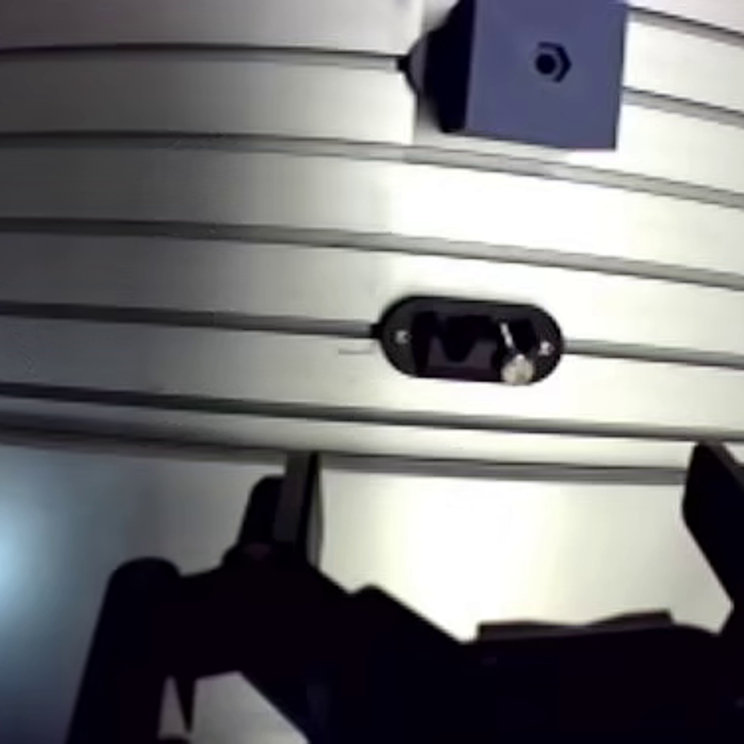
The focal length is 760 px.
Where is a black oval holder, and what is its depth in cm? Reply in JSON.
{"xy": [420, 337], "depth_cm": 41.4}
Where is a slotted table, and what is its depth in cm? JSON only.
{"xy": [93, 196], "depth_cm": 39.6}
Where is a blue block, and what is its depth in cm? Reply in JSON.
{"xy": [519, 101], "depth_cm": 32.7}
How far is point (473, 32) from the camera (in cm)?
32.0
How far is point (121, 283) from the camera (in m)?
0.411
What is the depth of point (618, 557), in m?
0.465
